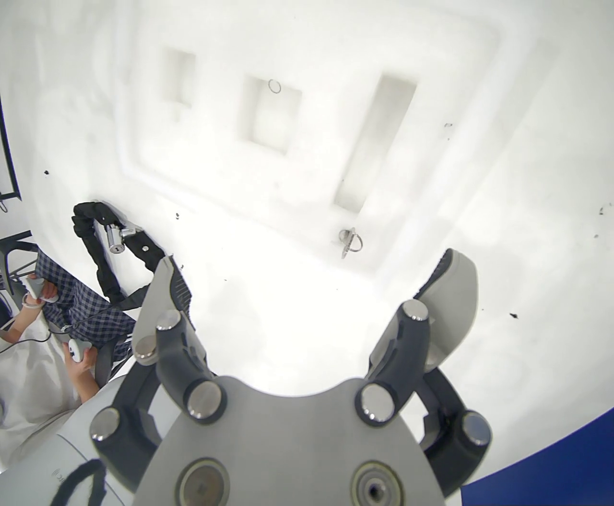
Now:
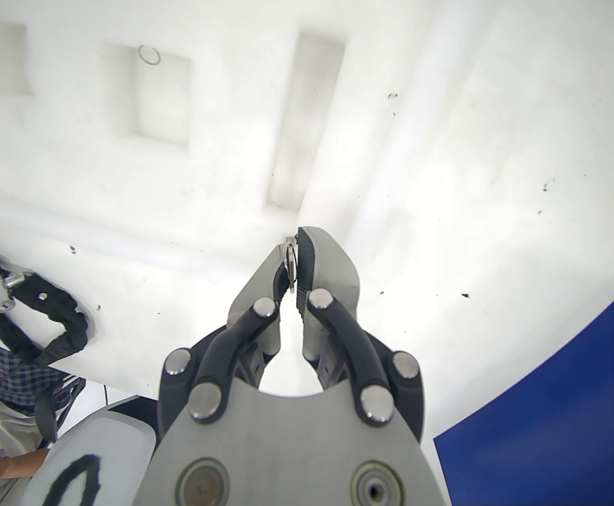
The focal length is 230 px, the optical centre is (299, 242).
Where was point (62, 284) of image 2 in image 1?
[160, 242]
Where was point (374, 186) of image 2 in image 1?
[426, 197]
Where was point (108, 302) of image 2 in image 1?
[190, 262]
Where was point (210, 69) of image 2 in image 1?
[313, 98]
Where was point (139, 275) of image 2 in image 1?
[222, 247]
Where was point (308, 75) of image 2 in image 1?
[383, 107]
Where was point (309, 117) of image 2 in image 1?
[379, 137]
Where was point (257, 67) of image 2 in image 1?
[347, 99]
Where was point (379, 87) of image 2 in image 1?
[439, 118]
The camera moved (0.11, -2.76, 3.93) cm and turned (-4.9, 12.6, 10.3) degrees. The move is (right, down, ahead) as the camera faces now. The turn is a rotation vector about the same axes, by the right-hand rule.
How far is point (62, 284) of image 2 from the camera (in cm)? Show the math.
Same point in image 1: (160, 242)
Lens distortion: too large to triangulate
Estimated depth ≈ 24.6 cm
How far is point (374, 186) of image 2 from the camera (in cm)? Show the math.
Same point in image 1: (426, 197)
Lens distortion: small
With the camera's turn undone = (426, 197) rotated by (4.9, -12.6, -10.3) degrees = (358, 165)
Shift in y = 165 - 186 = -21 px
Pixels from centre = 165 - 242 = -77 px
Depth = (focal length * move down - pixels from centre * move ahead) / shift = (230 * (-2.76) - (-77) * 3.93) / (-21) = (-634.8 - (-302.61)) / (-21) = -332.19 / (-21) = 15.8 cm
